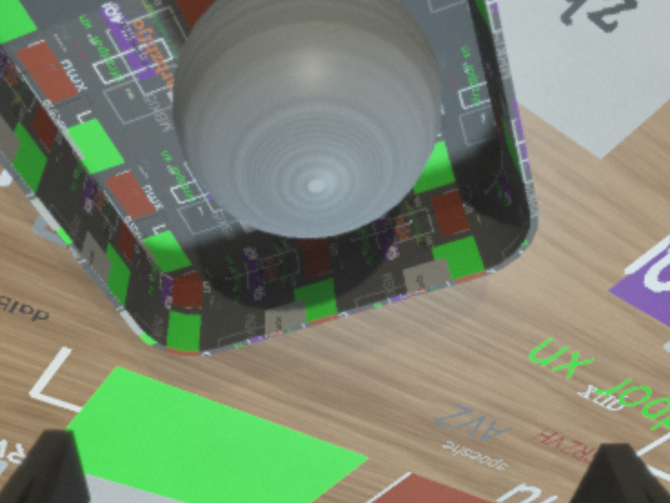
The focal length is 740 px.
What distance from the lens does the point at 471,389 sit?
1.144 feet

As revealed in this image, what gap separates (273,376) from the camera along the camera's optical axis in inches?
13.01

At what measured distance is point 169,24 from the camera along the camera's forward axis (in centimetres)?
21.2

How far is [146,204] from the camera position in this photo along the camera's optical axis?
0.256 m

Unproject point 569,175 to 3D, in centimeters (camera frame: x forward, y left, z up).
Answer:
(26.8, -8.3, 2.7)

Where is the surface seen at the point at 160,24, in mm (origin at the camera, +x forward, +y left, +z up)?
(212, 51, 66)

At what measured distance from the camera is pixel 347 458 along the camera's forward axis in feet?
1.245

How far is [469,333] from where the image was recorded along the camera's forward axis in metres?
0.321

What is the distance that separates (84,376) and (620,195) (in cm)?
23.1

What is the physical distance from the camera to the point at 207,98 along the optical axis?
0.548 ft

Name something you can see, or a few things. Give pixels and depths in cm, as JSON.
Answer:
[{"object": "ball", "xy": [307, 100], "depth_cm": 16.0}, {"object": "tray", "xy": [95, 80], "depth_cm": 22.2}]

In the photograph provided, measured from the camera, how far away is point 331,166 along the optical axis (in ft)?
0.544
